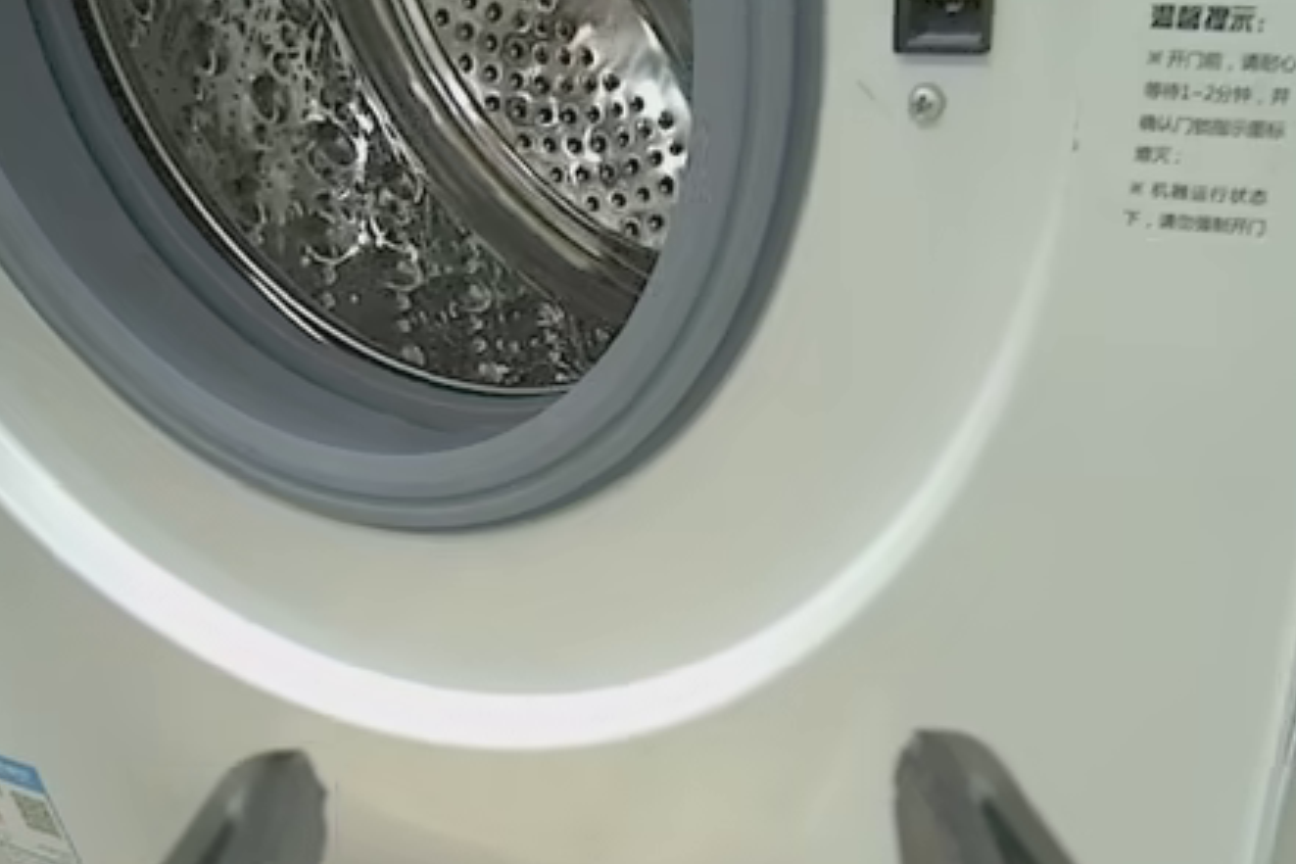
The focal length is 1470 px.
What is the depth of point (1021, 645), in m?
0.38
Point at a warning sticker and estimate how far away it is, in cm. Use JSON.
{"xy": [10, 783], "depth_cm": 68.7}
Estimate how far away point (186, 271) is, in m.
0.53
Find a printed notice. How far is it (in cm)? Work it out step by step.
Location: (1224, 92)
Opposite edges: (1135, 103), (1291, 133)
Apparent size = sqrt((1291 - 1135)^2 + (133 - 103)^2) = 159 px
Actual size: about 3.0 cm
Depth = focal length * actual size / apparent size = 1470 * 3.0 / 159 = 27.7 cm
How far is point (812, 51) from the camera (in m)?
0.34
